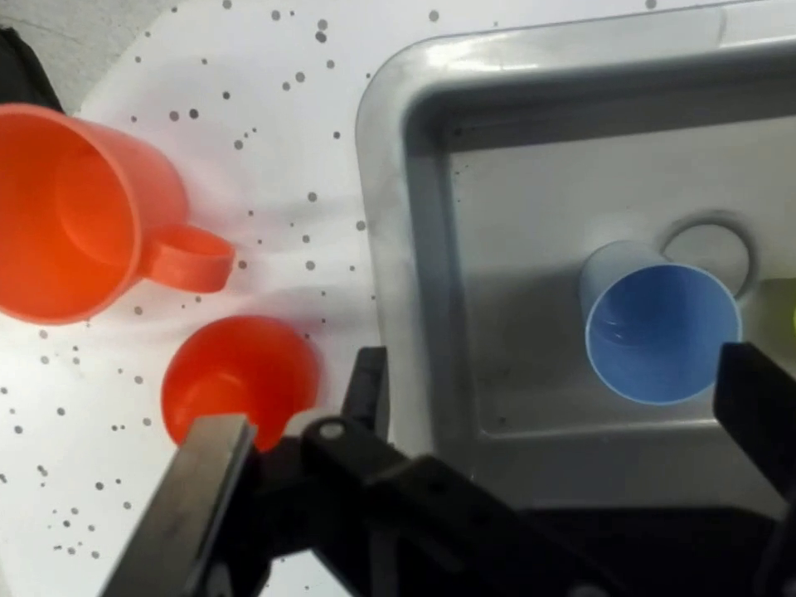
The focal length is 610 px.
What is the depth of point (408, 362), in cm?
20.2
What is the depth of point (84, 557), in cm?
23.9
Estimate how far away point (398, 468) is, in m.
0.095
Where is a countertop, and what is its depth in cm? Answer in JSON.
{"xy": [278, 162], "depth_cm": 19.6}
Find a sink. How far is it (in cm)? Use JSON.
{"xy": [387, 240], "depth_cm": 19.5}
